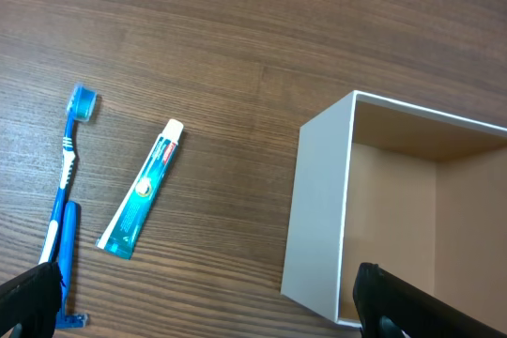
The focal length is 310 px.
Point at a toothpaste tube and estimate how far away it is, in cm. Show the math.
Location: (116, 242)
Endpoints: (111, 253), (177, 121)
Apparent size = sqrt((177 - 111)^2 + (253 - 121)^2) = 148 px
True size: about 14.4 cm
Distance from the camera = focal length * true size / apparent size = 310 * 14.4 / 148 = 30.2 cm
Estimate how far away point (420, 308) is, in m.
0.067
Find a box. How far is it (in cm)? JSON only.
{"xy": [400, 207], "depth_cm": 35.3}
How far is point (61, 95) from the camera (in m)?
0.315
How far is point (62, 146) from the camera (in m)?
0.305
